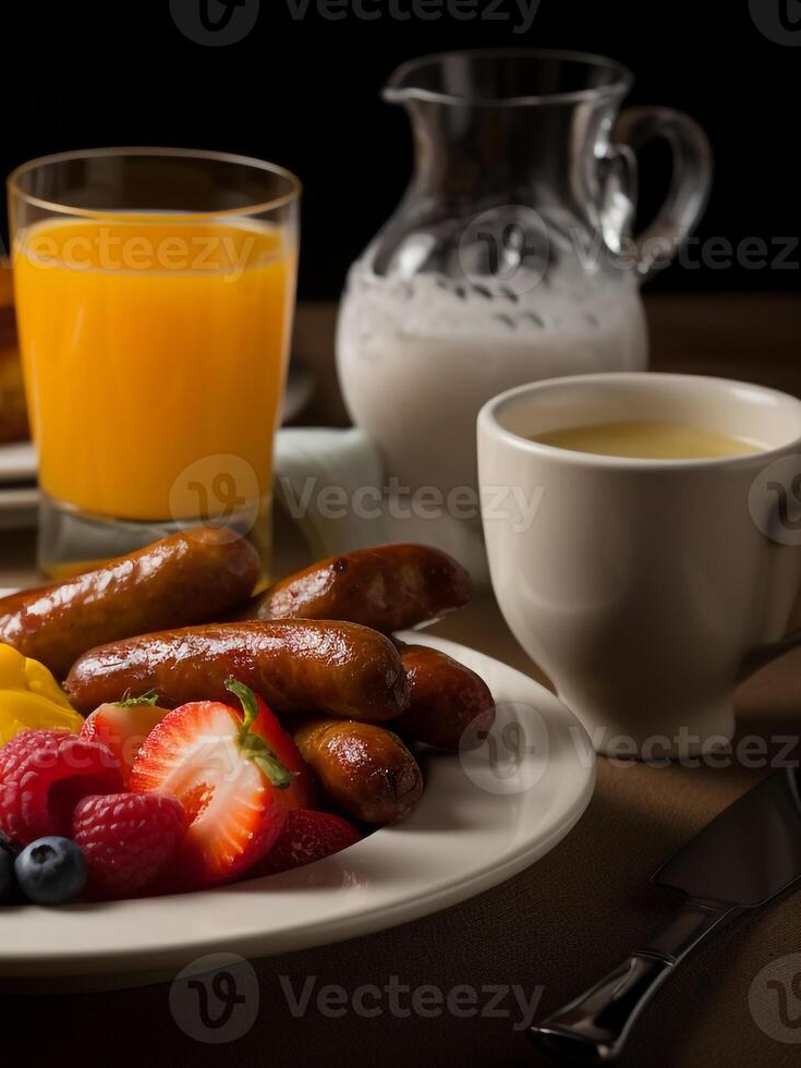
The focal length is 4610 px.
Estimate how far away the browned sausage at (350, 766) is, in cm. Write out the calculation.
Endpoints: (306, 764), (419, 765)
Real size ≈ 2.9 cm
Apparent size = sqrt((419 - 306)^2 + (765 - 764)^2) = 113 px
Distance = focal length * real size / apparent size = 4610 * 2.9 / 113 = 118.3 cm
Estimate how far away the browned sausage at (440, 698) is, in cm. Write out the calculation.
Endpoints: (438, 650), (439, 750)
Real size ≈ 2.6 cm
Apparent size = sqrt((439 - 438)^2 + (750 - 650)^2) = 100 px
Distance = focal length * real size / apparent size = 4610 * 2.6 / 100 = 119.9 cm
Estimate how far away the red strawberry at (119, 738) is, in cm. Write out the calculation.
Endpoints: (153, 695), (107, 748)
Real size ≈ 1.9 cm
Apparent size = sqrt((153 - 107)^2 + (748 - 695)^2) = 70 px
Distance = focal length * real size / apparent size = 4610 * 1.9 / 70 = 125.1 cm
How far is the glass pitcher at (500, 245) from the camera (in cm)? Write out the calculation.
Endpoints: (472, 50), (472, 491)
Real size ≈ 13.2 cm
Apparent size = 491 - 50 = 441 px
Distance = focal length * real size / apparent size = 4610 * 13.2 / 441 = 138.0 cm
